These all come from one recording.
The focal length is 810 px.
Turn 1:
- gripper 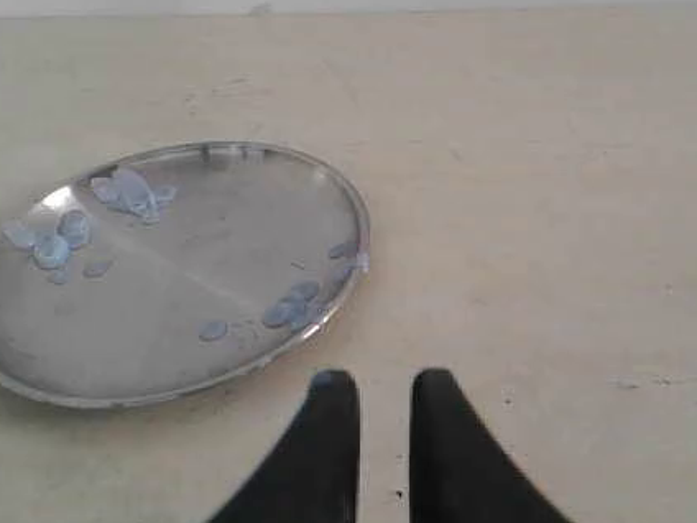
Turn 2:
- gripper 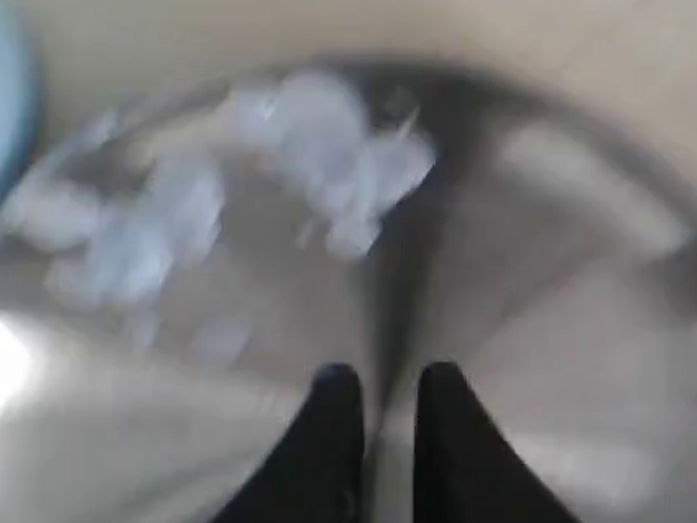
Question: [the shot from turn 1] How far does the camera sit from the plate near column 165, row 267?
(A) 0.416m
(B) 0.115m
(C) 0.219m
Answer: (A) 0.416m

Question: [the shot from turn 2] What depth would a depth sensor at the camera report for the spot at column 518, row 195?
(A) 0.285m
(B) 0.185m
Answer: (B) 0.185m

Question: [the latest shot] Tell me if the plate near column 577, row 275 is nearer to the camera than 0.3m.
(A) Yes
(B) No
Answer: (A) Yes

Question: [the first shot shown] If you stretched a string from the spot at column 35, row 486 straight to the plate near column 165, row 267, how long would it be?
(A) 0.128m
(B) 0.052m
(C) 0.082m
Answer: (A) 0.128m

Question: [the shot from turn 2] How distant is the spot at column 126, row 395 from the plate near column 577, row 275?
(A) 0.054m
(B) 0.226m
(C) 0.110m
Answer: (C) 0.110m

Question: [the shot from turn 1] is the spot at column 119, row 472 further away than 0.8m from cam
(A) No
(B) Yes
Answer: (A) No

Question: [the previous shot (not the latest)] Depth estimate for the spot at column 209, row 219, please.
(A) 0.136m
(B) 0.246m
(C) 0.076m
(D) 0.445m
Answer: (D) 0.445m

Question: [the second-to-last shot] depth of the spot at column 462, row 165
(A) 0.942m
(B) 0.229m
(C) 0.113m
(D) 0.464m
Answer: (D) 0.464m

